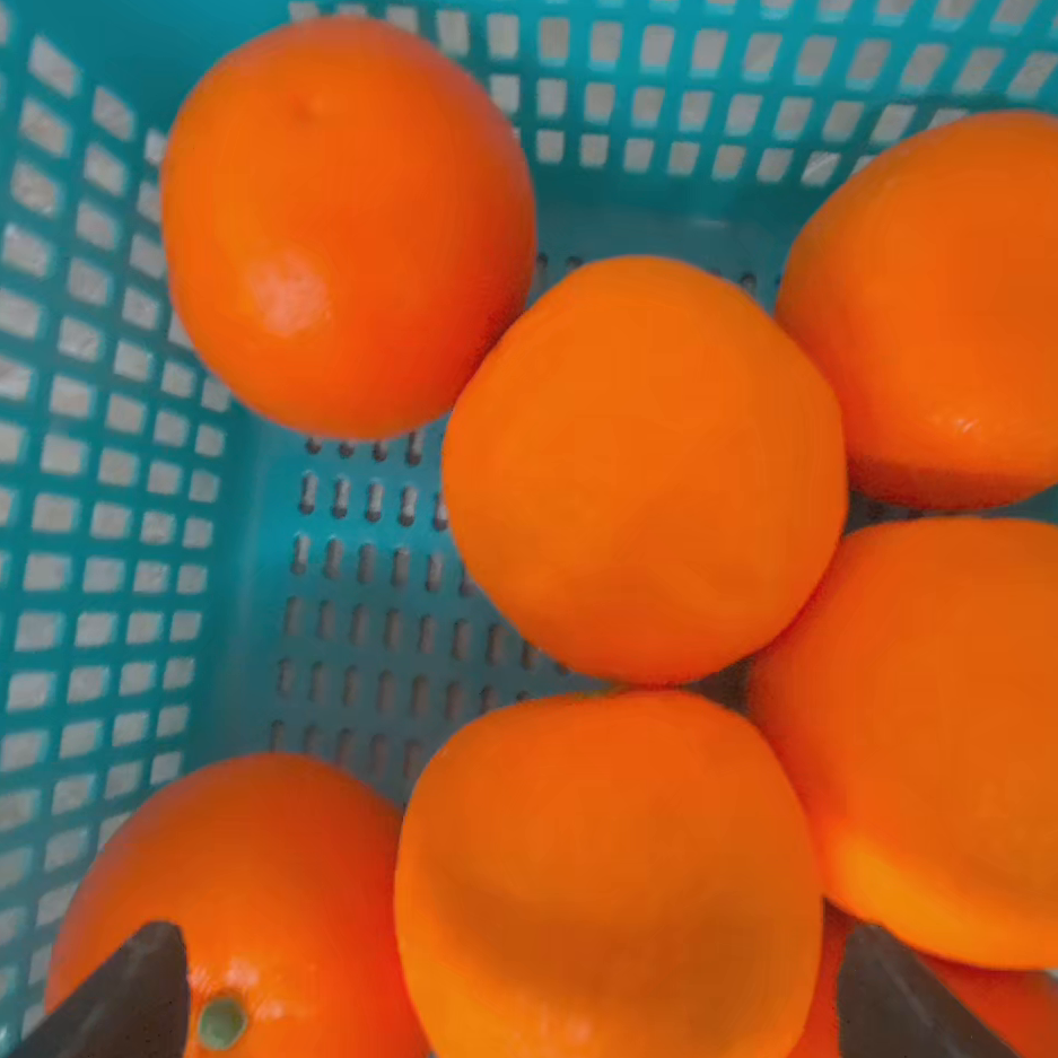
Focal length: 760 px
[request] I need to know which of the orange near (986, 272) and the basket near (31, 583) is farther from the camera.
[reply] basket
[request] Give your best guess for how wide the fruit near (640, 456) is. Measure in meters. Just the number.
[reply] 0.072
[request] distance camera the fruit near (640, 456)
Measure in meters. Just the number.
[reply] 0.134
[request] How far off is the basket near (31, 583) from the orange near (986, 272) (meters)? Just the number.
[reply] 0.195
